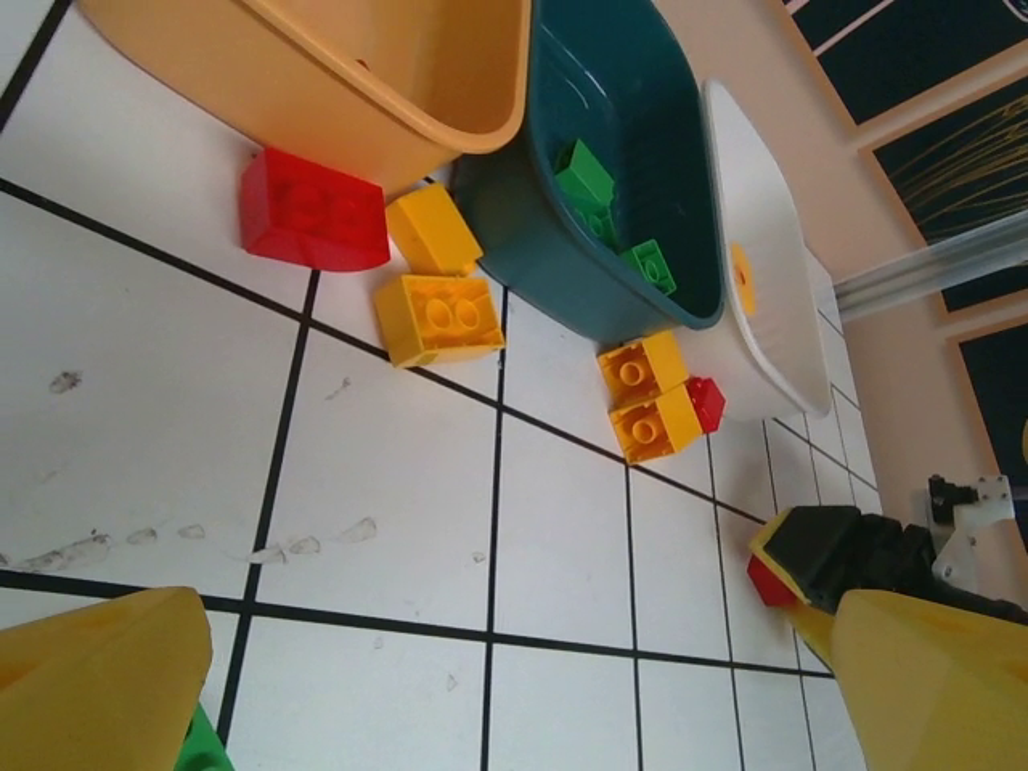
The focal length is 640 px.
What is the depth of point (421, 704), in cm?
22.0
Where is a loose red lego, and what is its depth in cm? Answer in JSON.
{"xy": [314, 209], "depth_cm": 22.0}
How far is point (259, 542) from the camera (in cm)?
19.6
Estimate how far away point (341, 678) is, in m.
0.202
